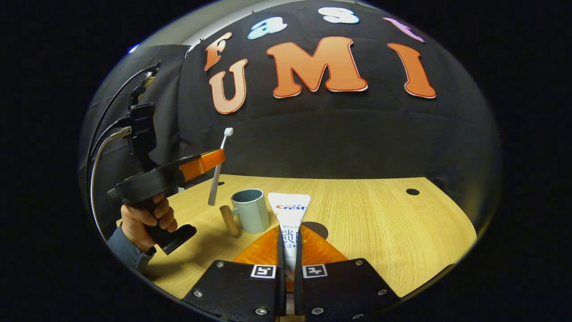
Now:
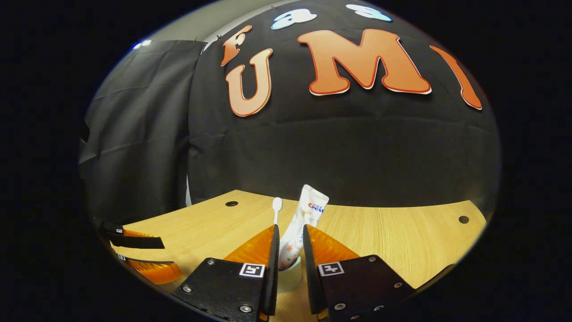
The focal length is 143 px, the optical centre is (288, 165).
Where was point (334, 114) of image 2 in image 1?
[290, 111]
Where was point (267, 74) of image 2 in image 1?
[242, 80]
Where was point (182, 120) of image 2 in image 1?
[173, 119]
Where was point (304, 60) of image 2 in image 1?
[271, 68]
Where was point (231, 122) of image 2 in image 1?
[215, 119]
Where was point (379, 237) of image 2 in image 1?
[326, 195]
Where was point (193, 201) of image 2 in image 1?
[185, 187]
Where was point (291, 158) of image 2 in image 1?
[262, 144]
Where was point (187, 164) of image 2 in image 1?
[179, 156]
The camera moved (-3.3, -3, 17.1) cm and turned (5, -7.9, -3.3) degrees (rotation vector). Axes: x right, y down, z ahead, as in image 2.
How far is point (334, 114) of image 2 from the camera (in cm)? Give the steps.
Same point in image 1: (290, 111)
Lens distortion: too large to triangulate
Depth ≈ 35.1 cm
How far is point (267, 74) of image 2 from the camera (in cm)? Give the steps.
Same point in image 1: (242, 80)
Lens distortion: too large to triangulate
Depth ≈ 41.4 cm
